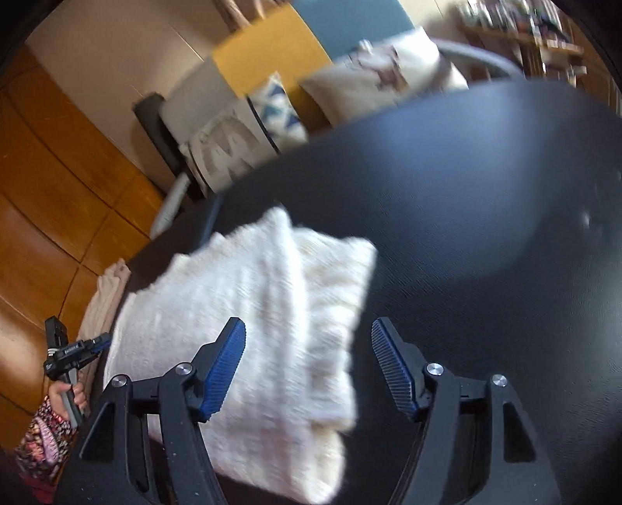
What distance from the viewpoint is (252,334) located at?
0.590 ft

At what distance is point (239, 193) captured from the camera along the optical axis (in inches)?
17.15

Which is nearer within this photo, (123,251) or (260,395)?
(260,395)

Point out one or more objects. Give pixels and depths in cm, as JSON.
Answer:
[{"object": "sweater", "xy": [241, 311], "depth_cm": 20.0}]

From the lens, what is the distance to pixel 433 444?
0.133 feet

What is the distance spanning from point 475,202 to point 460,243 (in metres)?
0.044

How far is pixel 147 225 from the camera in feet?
3.820

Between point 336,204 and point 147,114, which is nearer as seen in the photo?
point 336,204

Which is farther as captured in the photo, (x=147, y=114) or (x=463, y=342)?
(x=147, y=114)

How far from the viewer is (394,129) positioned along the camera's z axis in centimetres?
27.9

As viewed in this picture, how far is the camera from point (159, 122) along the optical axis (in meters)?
0.879

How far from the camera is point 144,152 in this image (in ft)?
3.713

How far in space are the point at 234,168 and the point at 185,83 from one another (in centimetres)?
50.4

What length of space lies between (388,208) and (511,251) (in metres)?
0.119

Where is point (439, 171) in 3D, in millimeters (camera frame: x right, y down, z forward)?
(129, -86, 196)

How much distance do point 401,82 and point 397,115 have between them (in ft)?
1.339

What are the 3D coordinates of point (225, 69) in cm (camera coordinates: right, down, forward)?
(-30.9, -72.0, 65.6)

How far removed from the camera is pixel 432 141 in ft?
0.737
